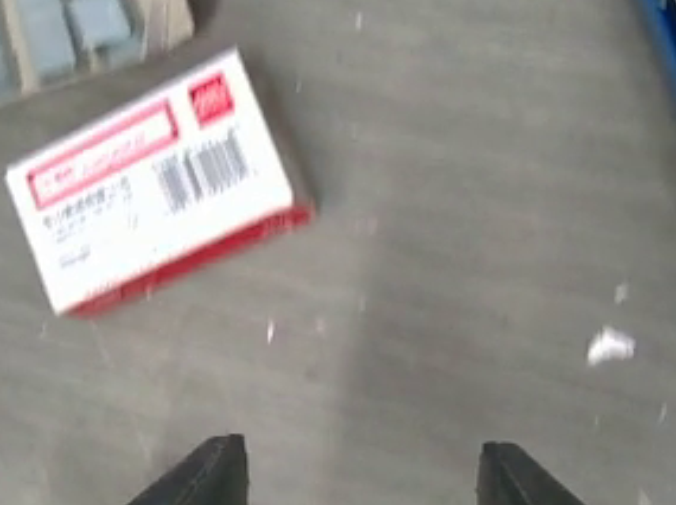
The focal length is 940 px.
| distance from camera to the box near 174,183 | 9 inches. |
